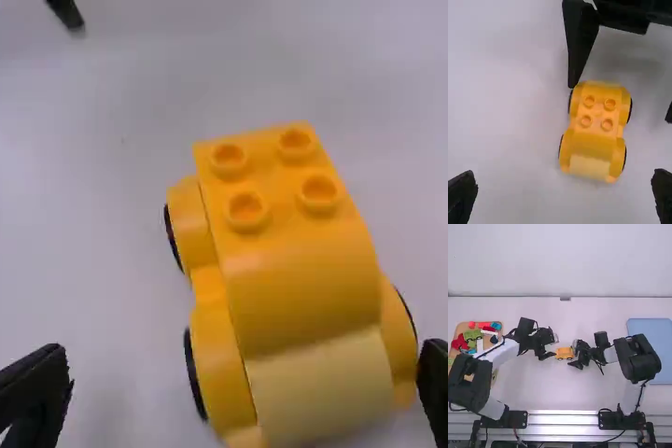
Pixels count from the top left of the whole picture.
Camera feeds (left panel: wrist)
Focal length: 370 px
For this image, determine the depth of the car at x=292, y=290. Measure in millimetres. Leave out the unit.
78
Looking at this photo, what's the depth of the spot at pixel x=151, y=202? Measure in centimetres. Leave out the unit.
16.6
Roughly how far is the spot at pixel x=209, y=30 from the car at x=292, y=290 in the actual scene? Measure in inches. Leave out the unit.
8.9
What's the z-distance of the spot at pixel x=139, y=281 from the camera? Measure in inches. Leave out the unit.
5.6
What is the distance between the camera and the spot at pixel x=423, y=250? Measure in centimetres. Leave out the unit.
13.5
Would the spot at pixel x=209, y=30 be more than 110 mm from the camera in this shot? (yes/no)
yes
